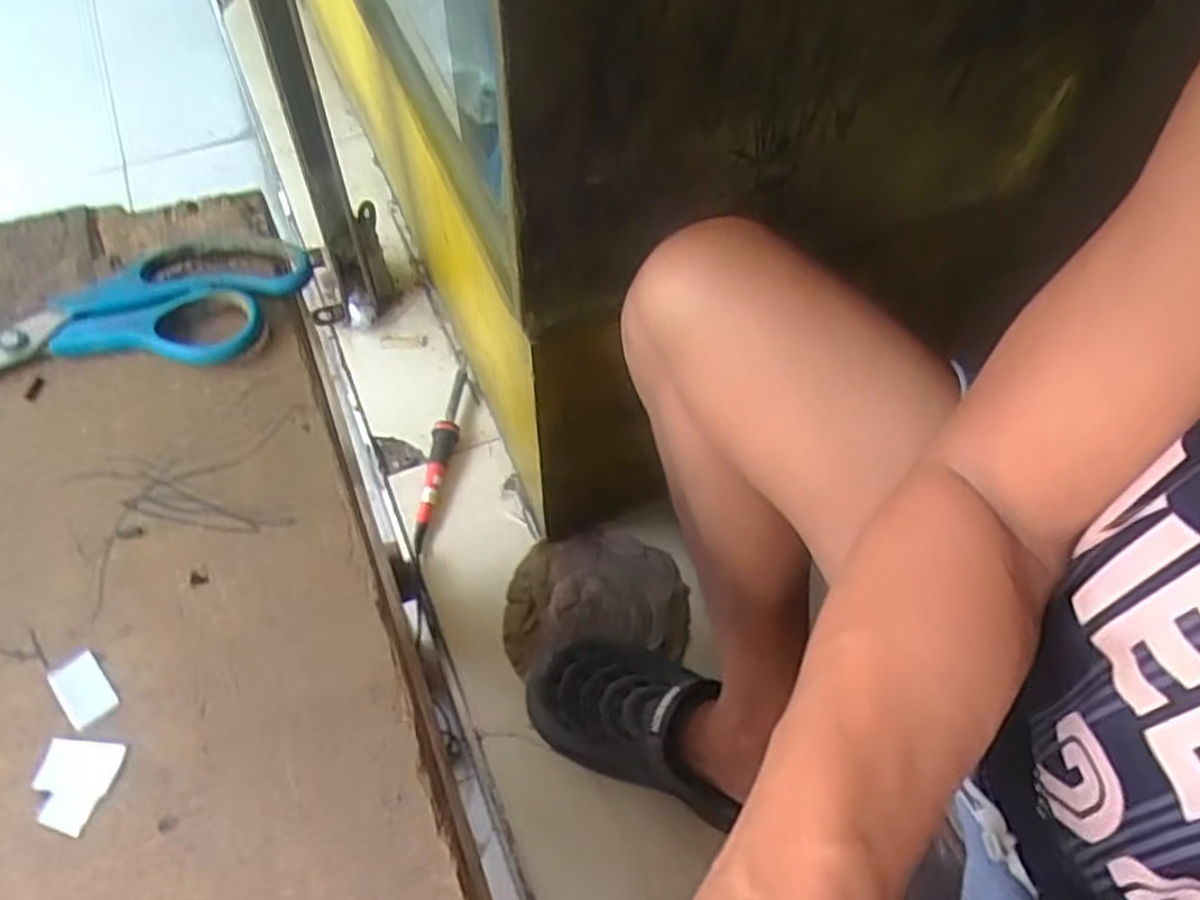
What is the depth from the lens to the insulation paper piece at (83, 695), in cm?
29.0
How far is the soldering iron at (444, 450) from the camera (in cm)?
91.8
